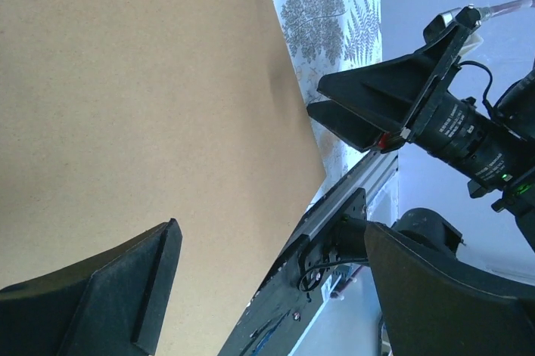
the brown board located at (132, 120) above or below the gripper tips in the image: above
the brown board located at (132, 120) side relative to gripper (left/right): left
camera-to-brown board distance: 20 centimetres
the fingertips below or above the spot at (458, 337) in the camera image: above
